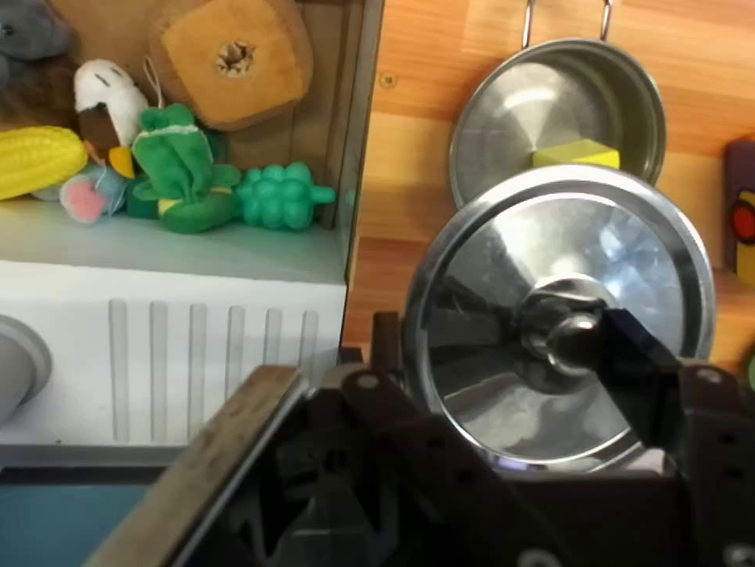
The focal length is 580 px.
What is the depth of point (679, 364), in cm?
13.0
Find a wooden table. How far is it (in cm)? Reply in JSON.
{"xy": [409, 158], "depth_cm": 27.4}
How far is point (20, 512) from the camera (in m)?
0.296
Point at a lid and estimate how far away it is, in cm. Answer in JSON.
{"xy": [493, 268], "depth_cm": 17.4}
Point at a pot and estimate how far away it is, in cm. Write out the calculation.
Pixel: (556, 133)
Endpoints: (465, 106), (654, 85)
Size in pixels = √((654 − 465)² + (106 − 85)²) = 190 px
Actual size ≈ 8.2 cm
Depth = focal length × actual size / size in pixels = 580 × 8.2 / 190 = 25.0 cm
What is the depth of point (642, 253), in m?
0.179
